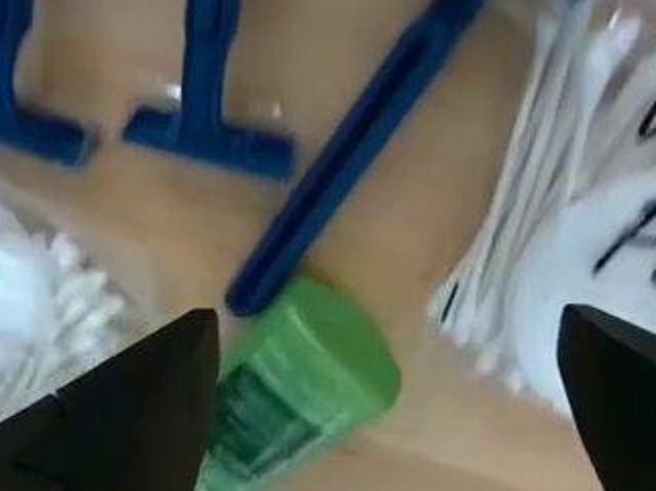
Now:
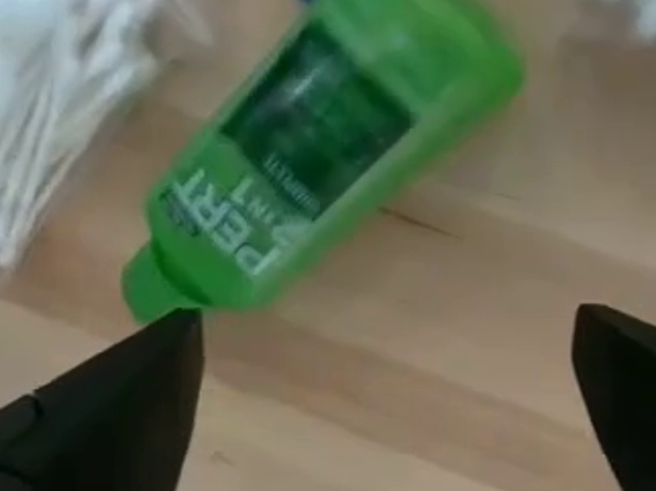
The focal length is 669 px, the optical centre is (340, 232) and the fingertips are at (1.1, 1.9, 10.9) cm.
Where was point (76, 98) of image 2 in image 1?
[53, 373]
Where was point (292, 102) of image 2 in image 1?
[231, 415]
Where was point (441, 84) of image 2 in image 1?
[335, 412]
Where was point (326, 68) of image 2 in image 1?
[256, 396]
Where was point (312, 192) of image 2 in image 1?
[248, 467]
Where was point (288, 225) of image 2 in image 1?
[233, 485]
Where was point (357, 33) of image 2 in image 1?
[276, 377]
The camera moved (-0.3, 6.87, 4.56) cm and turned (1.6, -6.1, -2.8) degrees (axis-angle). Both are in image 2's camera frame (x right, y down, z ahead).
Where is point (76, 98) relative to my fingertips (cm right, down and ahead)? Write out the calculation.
Same point in image 1: (53, 373)
Lens distortion: small
Corrected for the turn = (53, 373) rotated by (-1.6, 6.1, 2.8) degrees = (126, 375)
Disparity in y = 375 - 98 = 277 px
Pixels from centre = 375 - 232 = 143 px
Depth = (focal length * move down - pixels from centre * move ahead) / disparity = (669 * 6.87 - 143 * 4.56) / 277 = (4596.03 - 652.08) / 277 = 3943.95 / 277 = 14.2 cm
Right of the camera = (x - centre x) * depth / focal length = (76 - 340) * 14.2 / 669 = -5.6 cm
Down from the camera = (y - centre y) * depth / focal length = (98 - 232) * 14.2 / 669 = -2.8 cm
Offset = (right, down, depth) - fingertips = (-5.6, -2.8, 14.2) - (1.1, 1.9, 10.9) = (-6.7, -4.7, 3.3) cm
Between the fingers? no
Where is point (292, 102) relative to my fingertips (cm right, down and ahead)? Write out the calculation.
Same point in image 1: (231, 415)
Lens distortion: small
Corrected for the turn = (231, 415) rotated by (-1.6, 6.1, 2.8) degrees = (293, 429)
Disparity in y = 429 - 102 = 327 px
Pixels from centre = 429 - 232 = 197 px
Depth = (focal length * move down - pixels from centre * move ahead) / disparity = (669 * 6.87 - 197 * 4.56) / 327 = (4596.03 - 898.32) / 327 = 3697.71 / 327 = 11.3 cm
Right of the camera = (x - centre x) * depth / focal length = (292 - 340) * 11.3 / 669 = -0.8 cm
Down from the camera = (y - centre y) * depth / focal length = (102 - 232) * 11.3 / 669 = -2.2 cm
Offset = (right, down, depth) - fingertips = (-0.8, -2.2, 11.3) - (1.1, 1.9, 10.9) = (-1.9, -4.1, 0.4) cm
Between the fingers? no
